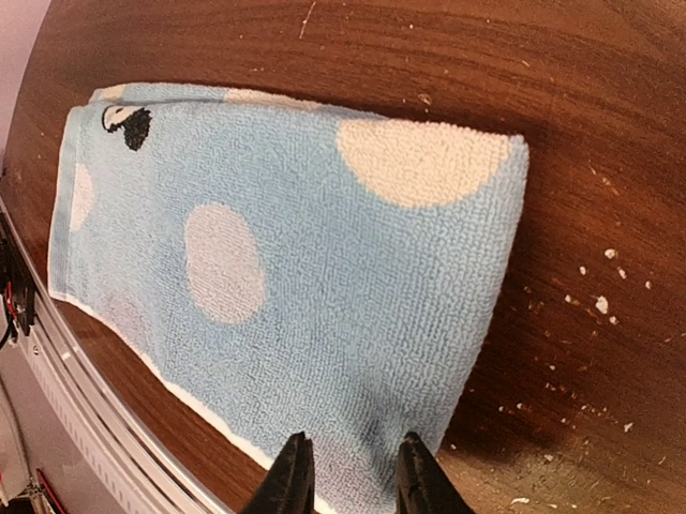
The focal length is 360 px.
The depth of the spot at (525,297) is 4.0 inches.
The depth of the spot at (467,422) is 4.3 inches.
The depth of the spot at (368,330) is 4.1 inches.
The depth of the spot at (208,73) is 5.9 inches.
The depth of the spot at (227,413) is 5.4 inches.
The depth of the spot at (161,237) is 5.9 inches.
